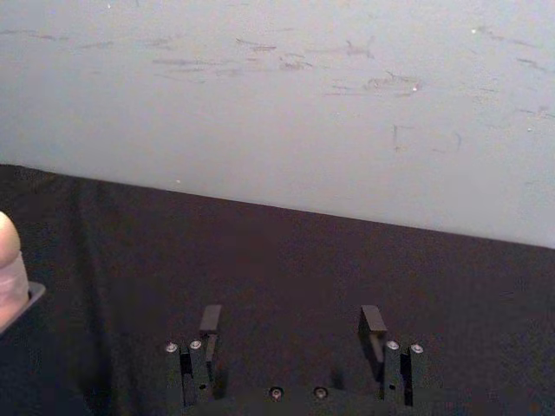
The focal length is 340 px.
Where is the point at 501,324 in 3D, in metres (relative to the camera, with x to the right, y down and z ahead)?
(0.188, 0.097, 0.281)

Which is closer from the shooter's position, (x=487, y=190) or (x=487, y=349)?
(x=487, y=349)

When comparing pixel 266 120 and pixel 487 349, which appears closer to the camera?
pixel 487 349

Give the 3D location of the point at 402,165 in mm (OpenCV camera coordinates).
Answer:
(136, -46, 364)

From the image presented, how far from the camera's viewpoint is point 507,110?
314 mm

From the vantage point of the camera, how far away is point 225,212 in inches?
15.79

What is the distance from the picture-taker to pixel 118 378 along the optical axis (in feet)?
0.761

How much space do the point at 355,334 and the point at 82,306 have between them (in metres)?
0.224

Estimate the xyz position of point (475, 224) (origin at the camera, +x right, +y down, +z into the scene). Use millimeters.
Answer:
(224, 18, 381)

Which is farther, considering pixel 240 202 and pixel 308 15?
pixel 240 202

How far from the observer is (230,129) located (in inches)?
15.20

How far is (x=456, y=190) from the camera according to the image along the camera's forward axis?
0.365 m

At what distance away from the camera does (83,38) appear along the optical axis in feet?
1.204

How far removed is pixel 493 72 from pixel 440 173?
105 mm

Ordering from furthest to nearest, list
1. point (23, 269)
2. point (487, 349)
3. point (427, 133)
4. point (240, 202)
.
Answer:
point (240, 202) > point (427, 133) > point (487, 349) > point (23, 269)

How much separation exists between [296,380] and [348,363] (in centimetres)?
4.1

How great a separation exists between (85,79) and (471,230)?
47.6 cm

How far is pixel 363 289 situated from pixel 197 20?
0.993 feet

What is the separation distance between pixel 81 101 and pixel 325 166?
30.4 centimetres

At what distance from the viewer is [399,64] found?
314mm

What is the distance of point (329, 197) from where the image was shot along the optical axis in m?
0.403

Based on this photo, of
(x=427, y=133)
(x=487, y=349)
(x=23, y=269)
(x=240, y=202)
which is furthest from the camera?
(x=240, y=202)

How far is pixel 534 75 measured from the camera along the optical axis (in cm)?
29.5
